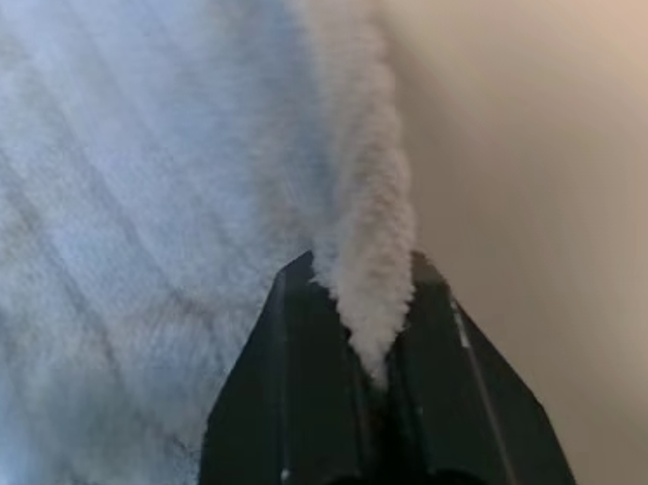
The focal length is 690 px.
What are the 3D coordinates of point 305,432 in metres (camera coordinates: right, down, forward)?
(-0.002, 0.017, 0.061)

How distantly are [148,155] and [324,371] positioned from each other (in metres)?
0.053

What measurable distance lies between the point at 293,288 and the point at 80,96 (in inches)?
2.27

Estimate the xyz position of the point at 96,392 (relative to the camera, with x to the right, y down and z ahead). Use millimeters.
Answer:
(-30, 20, 89)

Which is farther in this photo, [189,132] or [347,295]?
[189,132]

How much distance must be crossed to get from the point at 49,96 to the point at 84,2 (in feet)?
0.063

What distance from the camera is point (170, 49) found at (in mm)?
109

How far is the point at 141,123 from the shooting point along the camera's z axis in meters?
0.106

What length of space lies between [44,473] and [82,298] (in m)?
0.024

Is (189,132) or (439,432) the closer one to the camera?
(439,432)

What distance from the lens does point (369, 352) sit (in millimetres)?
69

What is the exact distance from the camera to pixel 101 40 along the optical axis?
11.2 centimetres

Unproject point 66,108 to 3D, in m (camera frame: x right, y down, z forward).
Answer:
(-0.042, -0.022, 0.108)

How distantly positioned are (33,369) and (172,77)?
0.163ft

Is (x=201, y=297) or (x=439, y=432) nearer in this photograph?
(x=439, y=432)

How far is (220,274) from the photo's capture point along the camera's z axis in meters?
0.093

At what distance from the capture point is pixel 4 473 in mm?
87

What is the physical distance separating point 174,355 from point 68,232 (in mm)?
26

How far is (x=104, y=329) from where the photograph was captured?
0.302 feet

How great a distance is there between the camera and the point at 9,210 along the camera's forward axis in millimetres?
100

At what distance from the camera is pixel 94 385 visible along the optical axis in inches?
3.52
